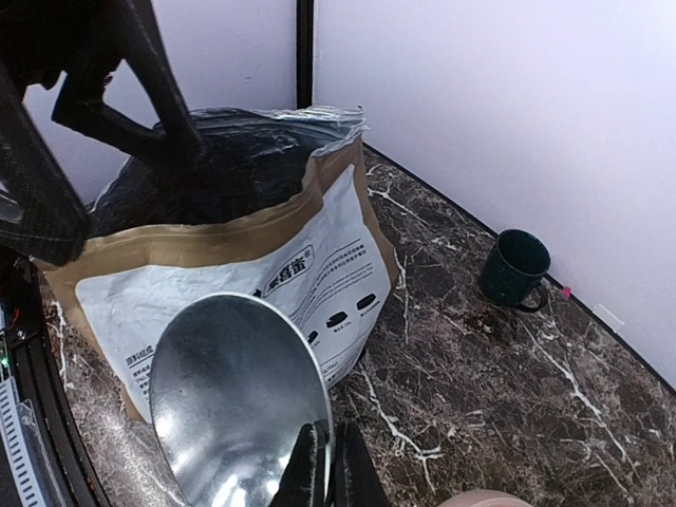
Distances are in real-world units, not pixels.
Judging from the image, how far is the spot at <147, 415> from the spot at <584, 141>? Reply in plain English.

As the crow flies, the spot at <147, 415> to the spot at <584, 141> is 60.4 cm.

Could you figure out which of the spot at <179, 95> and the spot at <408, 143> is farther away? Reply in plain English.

In terms of distance to the camera, between the spot at <179, 95> and the spot at <408, 143> the larger belongs to the spot at <408, 143>.

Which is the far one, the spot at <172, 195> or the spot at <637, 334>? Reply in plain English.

Measured from the camera, the farther of the spot at <172, 195> and the spot at <637, 334> is the spot at <637, 334>.

